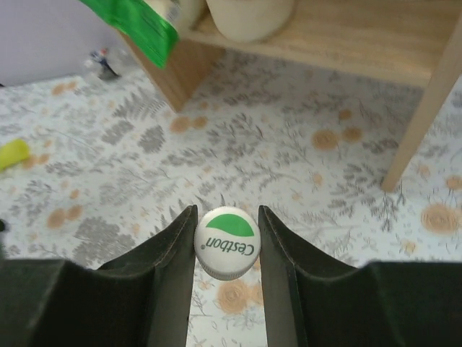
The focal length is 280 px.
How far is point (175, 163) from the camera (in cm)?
49.9
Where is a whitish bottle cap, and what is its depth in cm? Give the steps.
Location: (227, 238)
Edge pixels: (227, 207), (227, 280)
Span in the image = 280 - 207 = 73 px
Real span ≈ 3.2 cm
Depth = focal length * real span / span in the image = 280 * 3.2 / 73 = 12.3 cm
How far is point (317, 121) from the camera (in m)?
0.454
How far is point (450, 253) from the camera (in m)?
0.331
